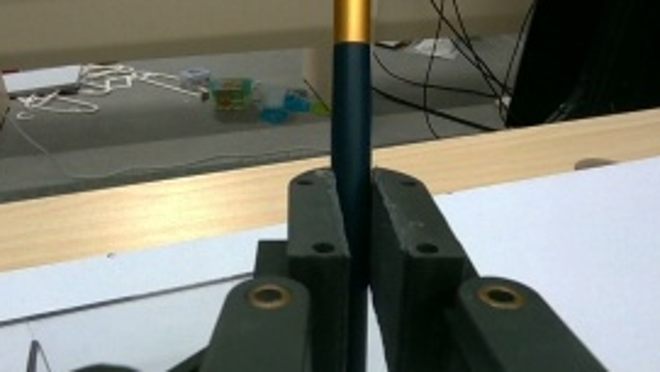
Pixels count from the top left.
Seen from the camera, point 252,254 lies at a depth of 283 millimetres.
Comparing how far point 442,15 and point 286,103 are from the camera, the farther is point 286,103.
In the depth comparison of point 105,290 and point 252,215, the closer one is point 105,290.
